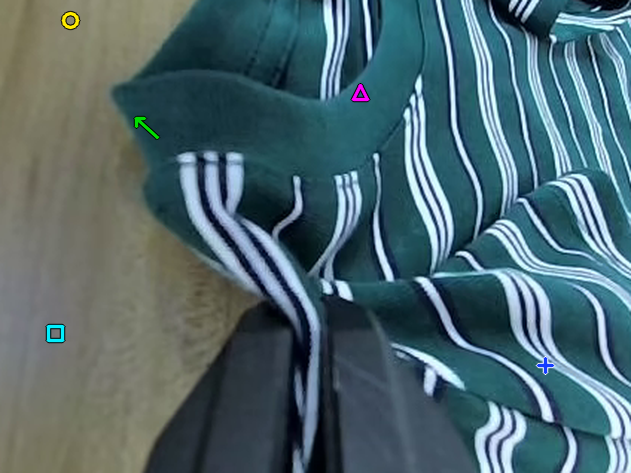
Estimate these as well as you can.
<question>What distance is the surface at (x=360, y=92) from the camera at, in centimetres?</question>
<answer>14.3 centimetres</answer>
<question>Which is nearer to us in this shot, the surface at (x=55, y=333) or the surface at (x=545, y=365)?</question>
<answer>The surface at (x=55, y=333)</answer>
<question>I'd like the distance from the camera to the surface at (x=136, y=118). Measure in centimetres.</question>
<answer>11.2 centimetres</answer>
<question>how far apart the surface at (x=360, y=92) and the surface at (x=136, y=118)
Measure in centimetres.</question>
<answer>6.7 centimetres</answer>
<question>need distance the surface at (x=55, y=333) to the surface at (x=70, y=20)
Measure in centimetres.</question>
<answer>8.2 centimetres</answer>
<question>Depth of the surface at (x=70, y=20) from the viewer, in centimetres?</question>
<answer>11.7 centimetres</answer>
